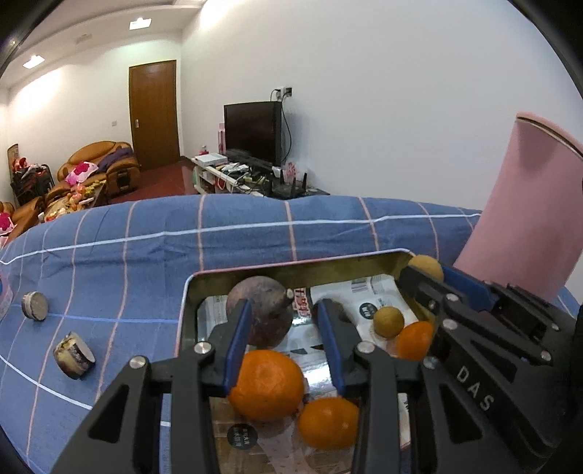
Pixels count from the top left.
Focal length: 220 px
The depth of the small tan fruit @ (x=389, y=321) is sixteen centimetres.
Relative to the camera, the dark purple fruit @ (x=261, y=314) sits at a depth of fourteen centimetres.
The depth of the surface at (x=220, y=213) is twenty-two centimetres.
A straight line from the big orange @ (x=268, y=387) to the small orange @ (x=414, y=339) would be eleven centimetres long.
Checking the surface at (x=152, y=220) against the small orange @ (x=414, y=339), the one with less depth is the small orange @ (x=414, y=339).
